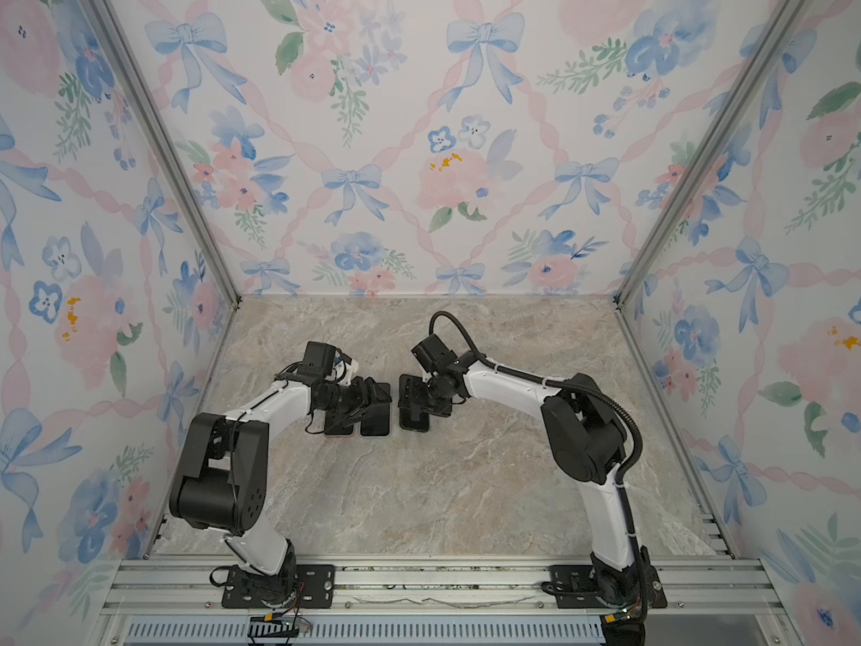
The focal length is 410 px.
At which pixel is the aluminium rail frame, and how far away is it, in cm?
(317, 601), 74.7 cm
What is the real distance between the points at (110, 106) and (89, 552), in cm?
80.8
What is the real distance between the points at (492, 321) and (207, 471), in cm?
87.5
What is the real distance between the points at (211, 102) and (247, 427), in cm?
72.4
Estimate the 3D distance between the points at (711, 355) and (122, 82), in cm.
134.1
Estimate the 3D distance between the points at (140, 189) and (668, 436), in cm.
131.6
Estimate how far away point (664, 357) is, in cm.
108.7
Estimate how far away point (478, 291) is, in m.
1.261
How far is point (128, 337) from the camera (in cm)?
79.5
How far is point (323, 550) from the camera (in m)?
0.802
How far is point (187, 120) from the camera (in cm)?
87.0
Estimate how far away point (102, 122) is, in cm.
74.4
